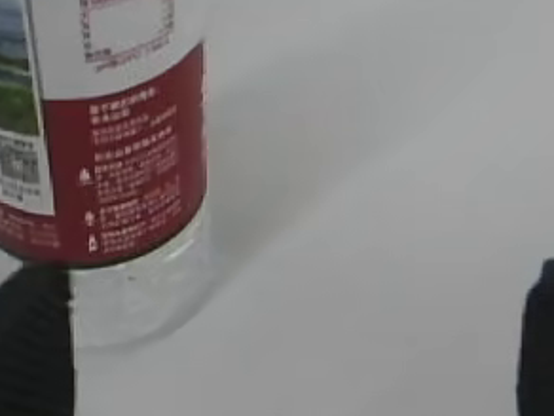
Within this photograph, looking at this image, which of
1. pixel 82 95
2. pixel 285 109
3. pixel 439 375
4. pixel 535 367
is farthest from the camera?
pixel 285 109

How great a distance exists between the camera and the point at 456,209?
0.997ft

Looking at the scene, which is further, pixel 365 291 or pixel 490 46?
pixel 490 46

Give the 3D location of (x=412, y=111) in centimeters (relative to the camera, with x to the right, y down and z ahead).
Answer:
(5.0, -3.6, 34.0)

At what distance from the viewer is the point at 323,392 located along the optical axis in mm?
254

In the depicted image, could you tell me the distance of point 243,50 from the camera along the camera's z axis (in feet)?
1.20

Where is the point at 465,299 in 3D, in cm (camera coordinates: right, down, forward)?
(5.6, 2.7, 27.8)

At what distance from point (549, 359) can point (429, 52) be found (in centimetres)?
27.3

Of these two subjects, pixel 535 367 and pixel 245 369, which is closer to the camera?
pixel 535 367

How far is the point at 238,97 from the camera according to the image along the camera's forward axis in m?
0.34

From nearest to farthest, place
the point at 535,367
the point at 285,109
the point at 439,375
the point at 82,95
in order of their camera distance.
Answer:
the point at 535,367, the point at 82,95, the point at 439,375, the point at 285,109

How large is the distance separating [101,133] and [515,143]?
17.4 centimetres

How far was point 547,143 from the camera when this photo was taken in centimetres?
32.9

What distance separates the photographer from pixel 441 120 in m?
0.34

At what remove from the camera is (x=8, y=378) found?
96 millimetres

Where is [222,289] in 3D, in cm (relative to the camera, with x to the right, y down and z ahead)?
(-1.6, 2.4, 27.8)

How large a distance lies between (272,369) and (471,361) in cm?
5.5

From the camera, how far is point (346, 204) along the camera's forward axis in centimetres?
30.5

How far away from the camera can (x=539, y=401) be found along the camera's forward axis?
0.366ft

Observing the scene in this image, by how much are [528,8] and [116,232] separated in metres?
0.24

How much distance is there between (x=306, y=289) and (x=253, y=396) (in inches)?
1.54

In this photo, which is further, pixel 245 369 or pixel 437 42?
pixel 437 42

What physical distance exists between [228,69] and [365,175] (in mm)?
76
